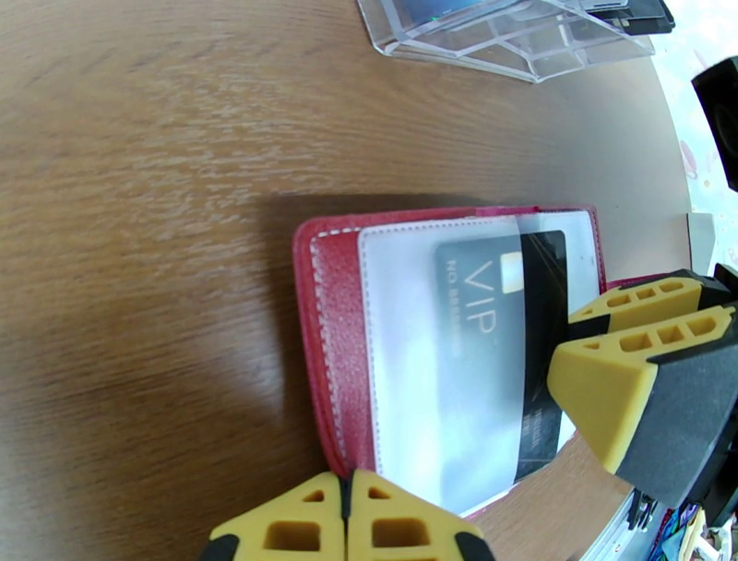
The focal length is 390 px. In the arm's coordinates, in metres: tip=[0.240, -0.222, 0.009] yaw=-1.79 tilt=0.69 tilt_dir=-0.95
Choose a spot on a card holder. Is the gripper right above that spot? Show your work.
Card holder: at (327, 246)
Where the gripper would land: (356, 477)
Offset right in the picture: about -0.014 m
Offset up in the picture: about 0.056 m
Picture right, in the arm's axes = (cos(yaw), sin(yaw)) = (cos(-1.79), sin(-1.79)) = (-0.217, -0.976)
Picture up, in the arm's axes = (-sin(yaw), cos(yaw)) = (0.976, -0.217)
Move = offset right * picture right + offset up * picture up = -0.014 * (-0.217, -0.976) + 0.056 * (0.976, -0.217) = (0.058, 0.002) m
Goal = tip + move = (0.240, -0.222) + (0.058, 0.002) = (0.298, -0.220) m
Length of the move = sqrt(0.058^2 + 0.002^2) = 0.058 m
Lined up (within 0.02 m)? 0.058 >= 0.02, so no
